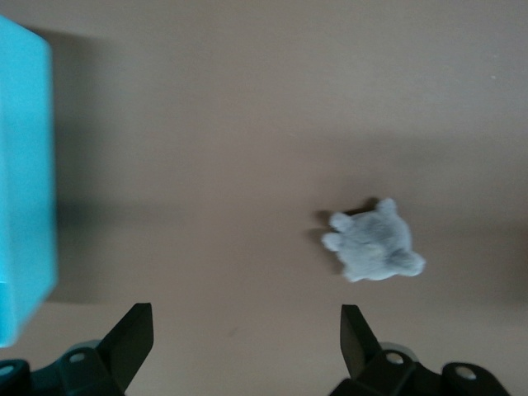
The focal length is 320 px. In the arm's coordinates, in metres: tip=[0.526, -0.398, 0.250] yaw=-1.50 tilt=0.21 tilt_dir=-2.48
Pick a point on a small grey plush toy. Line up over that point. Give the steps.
Small grey plush toy: at (371, 242)
Going straight down, the gripper lands at: (234, 199)
Error right in the image ≈ 0.160 m
Error up in the image ≈ -0.047 m
Image right, in the arm's axes = (cos(yaw), sin(yaw)) = (cos(-1.50), sin(-1.50)) = (0.071, -0.997)
Image up, in the arm's axes = (-sin(yaw), cos(yaw)) = (0.997, 0.071)
Move = error right × image right + error up × image up = 0.160 × (0.071, -0.997) + (-0.047) × (0.997, 0.071) = (-0.035, -0.163) m
Goal = tip + move = (0.526, -0.398) + (-0.035, -0.163) = (0.491, -0.561) m
Length of the move = √((-0.035)² + (-0.163)²) = 0.167 m
Lined up before moving (within 0.02 m)? 0.167 ≥ 0.02, so no
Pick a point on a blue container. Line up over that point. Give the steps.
Blue container: at (28, 256)
Going straight down, the gripper lands at: (234, 199)
Error right in the image ≈ -0.221 m
Error up in the image ≈ -0.035 m
Image right, in the arm's axes = (cos(yaw), sin(yaw)) = (cos(-1.50), sin(-1.50)) = (0.071, -0.997)
Image up, in the arm's axes = (-sin(yaw), cos(yaw)) = (0.997, 0.071)
Move = error right × image right + error up × image up = -0.221 × (0.071, -0.997) + (-0.035) × (0.997, 0.071) = (-0.051, 0.218) m
Goal = tip + move = (0.526, -0.398) + (-0.051, 0.218) = (0.475, -0.180) m
Length of the move = √((-0.051)² + 0.218²) = 0.224 m
Lined up before moving (within 0.02 m)? 0.224 ≥ 0.02, so no
